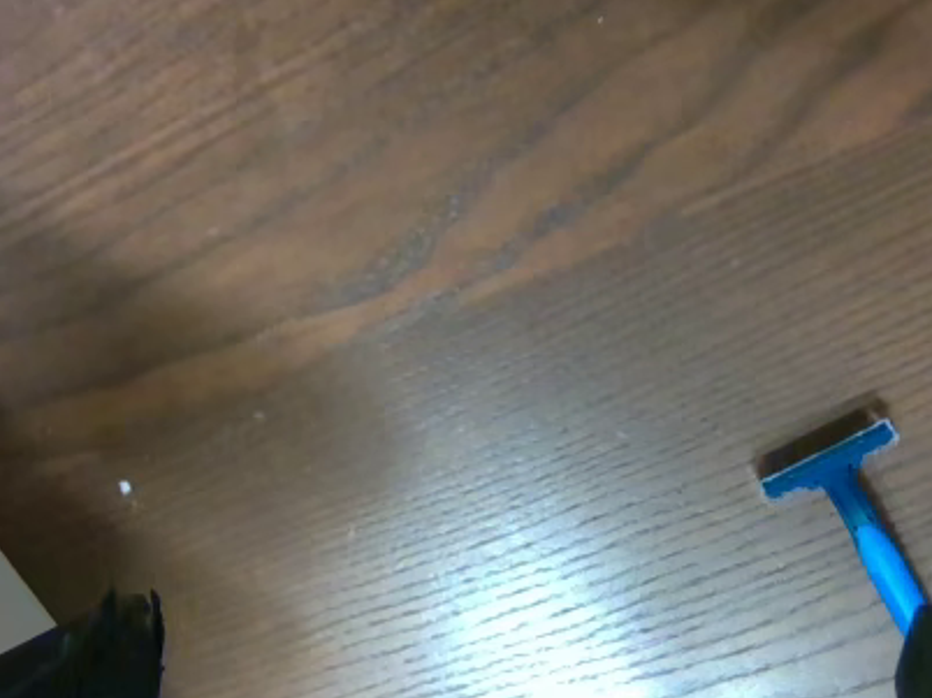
> does the gripper's pointing line pass within 4 cm of the blue razor at (819, 462)
Return a boolean.
false
> In the direction the fingers point, how far is the blue razor at (819, 462) ahead of the jaws? No need to be exact.
~13 cm
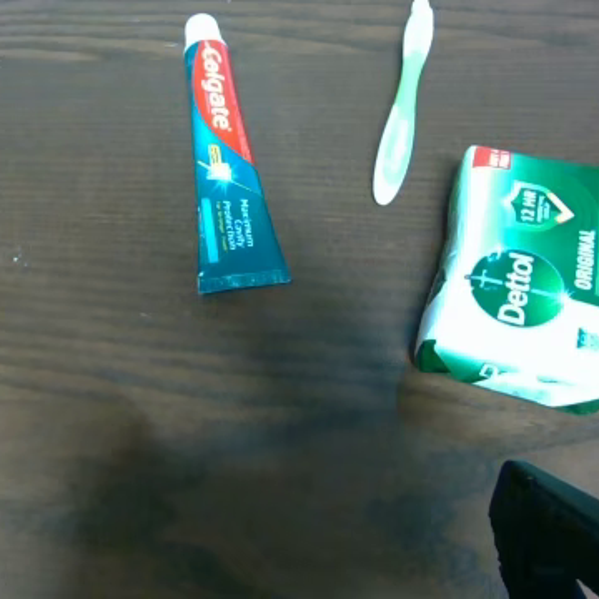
> does the gripper's pointing line pass within 3 cm of the toothbrush
Return a boolean.
false
> In the direction the fingers point, how far is the toothbrush ahead of the jaws? No need to be exact.
~16 cm
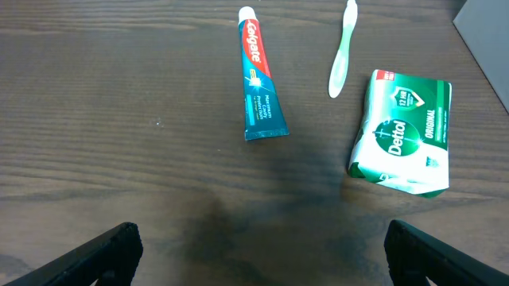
> In the direction the fingers point, how far is the toothbrush ahead of the jaws? No need to be exact.
~16 cm
